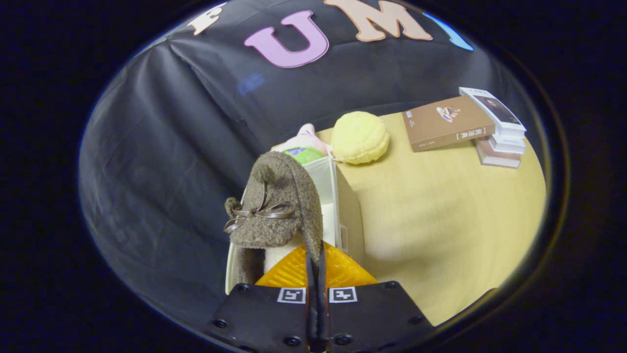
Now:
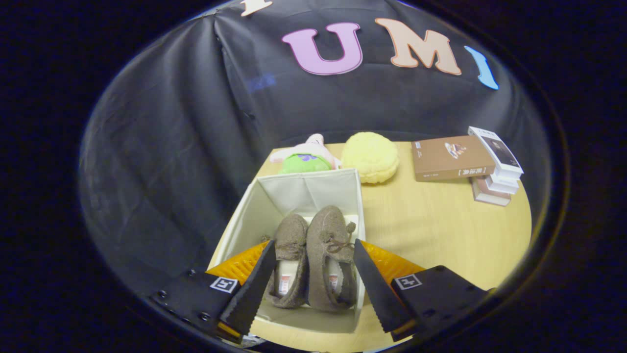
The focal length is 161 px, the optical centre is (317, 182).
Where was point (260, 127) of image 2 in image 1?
[254, 129]
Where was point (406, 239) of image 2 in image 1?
[410, 217]
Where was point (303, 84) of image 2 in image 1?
[282, 79]
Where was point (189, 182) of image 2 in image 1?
[202, 195]
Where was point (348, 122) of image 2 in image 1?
[338, 105]
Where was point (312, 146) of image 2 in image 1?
[301, 138]
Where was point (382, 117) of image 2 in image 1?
[368, 93]
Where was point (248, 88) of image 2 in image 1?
[230, 97]
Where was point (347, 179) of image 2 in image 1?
[325, 168]
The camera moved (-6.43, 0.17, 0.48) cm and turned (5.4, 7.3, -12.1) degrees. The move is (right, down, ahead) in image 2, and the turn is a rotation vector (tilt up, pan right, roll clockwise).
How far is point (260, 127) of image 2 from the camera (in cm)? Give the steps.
Same point in image 1: (254, 129)
Lens distortion: too large to triangulate
Estimated depth ≈ 73.0 cm
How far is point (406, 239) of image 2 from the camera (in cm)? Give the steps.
Same point in image 1: (410, 217)
Lens distortion: too large to triangulate
Estimated depth ≈ 30.3 cm
